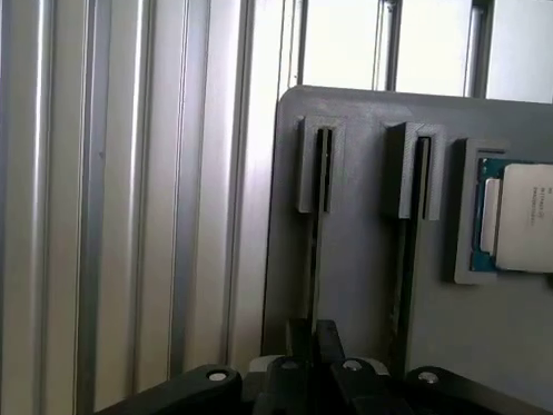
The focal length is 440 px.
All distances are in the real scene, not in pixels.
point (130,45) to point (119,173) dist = 5.3 cm
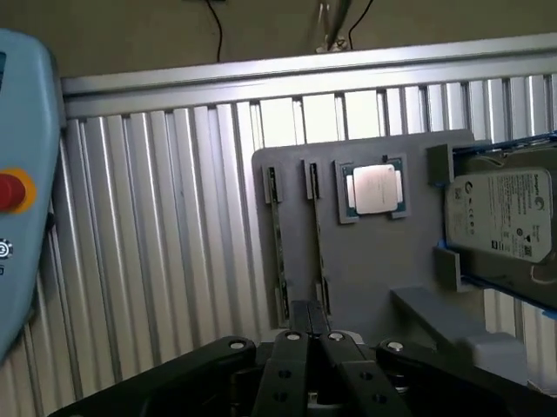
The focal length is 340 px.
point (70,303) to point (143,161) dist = 15.5 cm
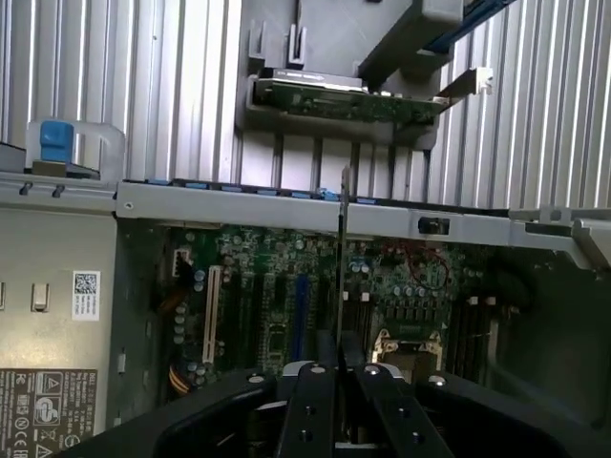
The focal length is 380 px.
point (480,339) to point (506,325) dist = 3.1 cm
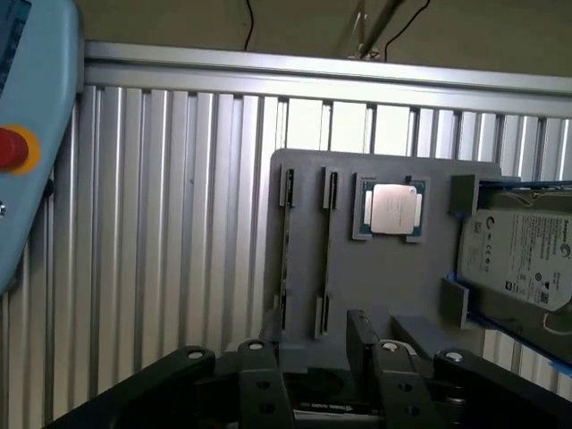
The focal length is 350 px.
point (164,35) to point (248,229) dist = 107.9 cm
